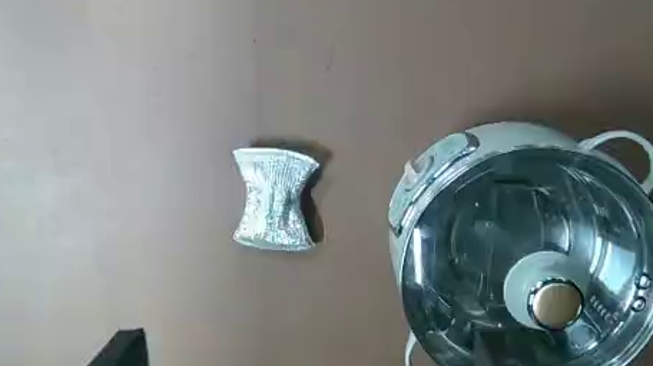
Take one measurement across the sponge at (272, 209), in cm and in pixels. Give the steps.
True size ≈ 11.8 cm
Endpoints: (270, 250), (277, 148)
Apparent size = √((277 - 270)² + (250 - 148)²) = 102 px
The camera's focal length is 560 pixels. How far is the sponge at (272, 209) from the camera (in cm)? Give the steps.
Distance from the camera = focal length · true size / apparent size = 560 · 11.8 / 102 = 64.8 cm
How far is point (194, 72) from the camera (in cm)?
61.2
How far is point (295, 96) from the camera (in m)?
0.611
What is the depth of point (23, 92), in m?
0.624
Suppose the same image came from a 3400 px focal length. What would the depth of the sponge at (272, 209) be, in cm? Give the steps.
Distance from the camera = focal length · true size / apparent size = 3400 · 11.8 / 102 = 393.3 cm
